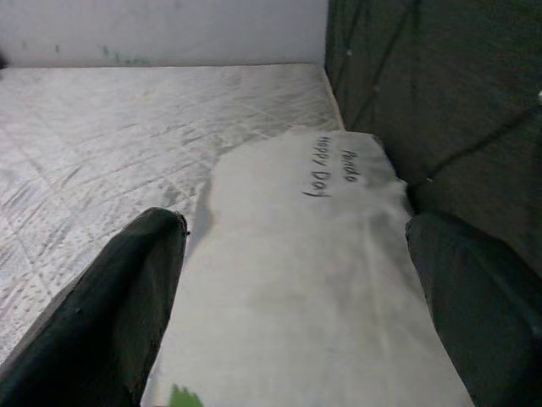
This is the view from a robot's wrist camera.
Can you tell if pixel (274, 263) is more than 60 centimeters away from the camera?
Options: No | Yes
No

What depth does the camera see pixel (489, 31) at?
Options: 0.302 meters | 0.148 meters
0.302 meters

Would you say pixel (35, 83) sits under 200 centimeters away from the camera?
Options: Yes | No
Yes

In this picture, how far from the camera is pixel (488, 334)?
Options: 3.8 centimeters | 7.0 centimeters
7.0 centimeters

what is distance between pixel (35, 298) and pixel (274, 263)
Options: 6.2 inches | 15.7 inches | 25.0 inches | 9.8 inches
15.7 inches

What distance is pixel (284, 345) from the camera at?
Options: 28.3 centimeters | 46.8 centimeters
28.3 centimeters

